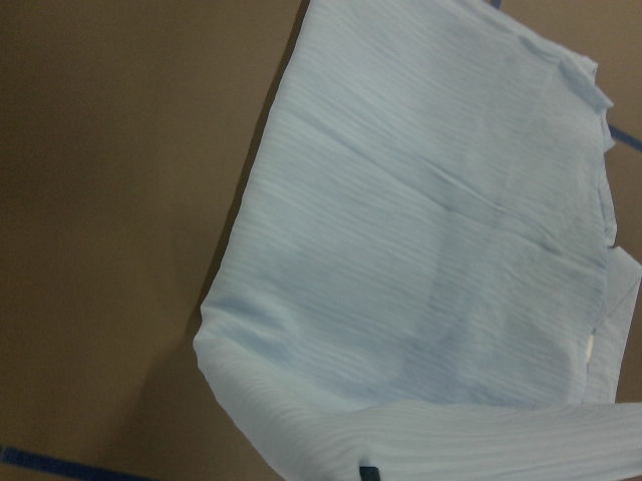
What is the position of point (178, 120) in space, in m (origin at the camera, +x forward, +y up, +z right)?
(0.339, 0.089, -0.104)

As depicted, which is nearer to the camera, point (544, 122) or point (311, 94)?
point (311, 94)

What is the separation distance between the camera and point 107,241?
1.059 feet

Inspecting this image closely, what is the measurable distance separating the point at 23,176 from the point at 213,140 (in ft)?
0.419

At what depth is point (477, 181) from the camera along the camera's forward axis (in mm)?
401

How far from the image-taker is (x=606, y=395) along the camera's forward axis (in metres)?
0.431

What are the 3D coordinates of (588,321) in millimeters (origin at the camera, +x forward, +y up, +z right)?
(428, -72, 245)

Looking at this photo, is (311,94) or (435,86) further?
(435,86)

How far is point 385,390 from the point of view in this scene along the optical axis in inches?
14.49

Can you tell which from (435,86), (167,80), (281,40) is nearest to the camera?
(167,80)

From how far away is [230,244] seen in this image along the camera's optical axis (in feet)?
1.115

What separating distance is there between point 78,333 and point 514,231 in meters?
0.353

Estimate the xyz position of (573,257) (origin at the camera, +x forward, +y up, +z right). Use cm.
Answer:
(42.5, -1.3, 23.0)

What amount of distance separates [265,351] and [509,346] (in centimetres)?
21.4

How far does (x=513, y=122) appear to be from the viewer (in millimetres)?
414

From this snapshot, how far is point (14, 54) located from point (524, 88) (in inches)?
15.87

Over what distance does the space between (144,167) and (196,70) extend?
0.268ft

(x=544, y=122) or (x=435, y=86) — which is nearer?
(x=435, y=86)

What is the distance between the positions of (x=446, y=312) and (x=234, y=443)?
0.641 feet

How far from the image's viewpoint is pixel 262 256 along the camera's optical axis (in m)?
0.345

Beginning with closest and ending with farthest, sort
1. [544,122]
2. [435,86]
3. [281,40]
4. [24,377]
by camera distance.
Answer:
[24,377]
[281,40]
[435,86]
[544,122]

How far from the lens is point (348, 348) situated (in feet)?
1.182

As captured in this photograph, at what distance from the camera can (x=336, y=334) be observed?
0.359 meters
